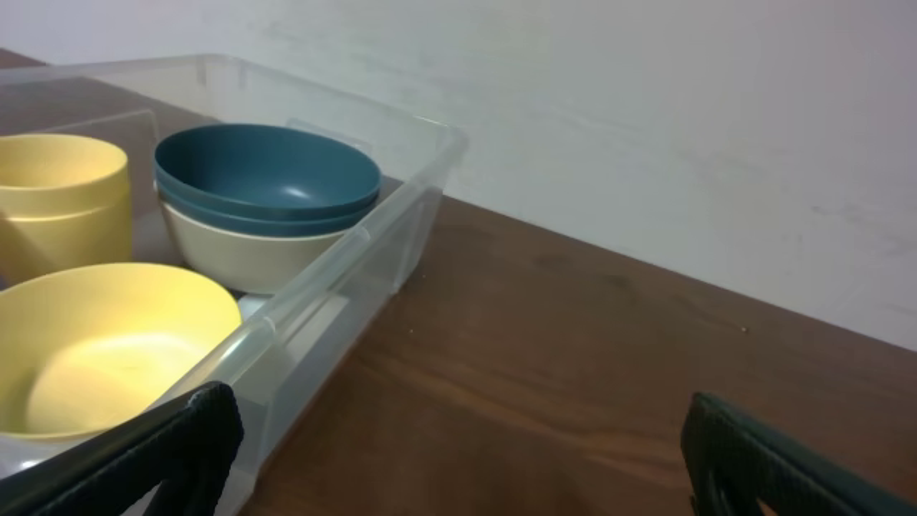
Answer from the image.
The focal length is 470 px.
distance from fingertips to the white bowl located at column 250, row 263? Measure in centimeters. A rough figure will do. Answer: 27 cm.
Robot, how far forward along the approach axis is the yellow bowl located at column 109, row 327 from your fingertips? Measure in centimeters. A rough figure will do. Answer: 15 cm.
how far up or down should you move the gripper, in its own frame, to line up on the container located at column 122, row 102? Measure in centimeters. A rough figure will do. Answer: 3 cm up.
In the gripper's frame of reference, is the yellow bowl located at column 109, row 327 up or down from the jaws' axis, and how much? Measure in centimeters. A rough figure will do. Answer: 7 cm down.
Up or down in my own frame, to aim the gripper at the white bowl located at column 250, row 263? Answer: Down.
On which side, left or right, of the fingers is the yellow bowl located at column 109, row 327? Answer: Left.
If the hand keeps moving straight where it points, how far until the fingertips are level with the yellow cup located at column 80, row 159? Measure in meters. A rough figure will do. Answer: 0.21 m.
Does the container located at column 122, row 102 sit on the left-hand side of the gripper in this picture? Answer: Yes.
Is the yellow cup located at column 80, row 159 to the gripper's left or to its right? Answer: Left.
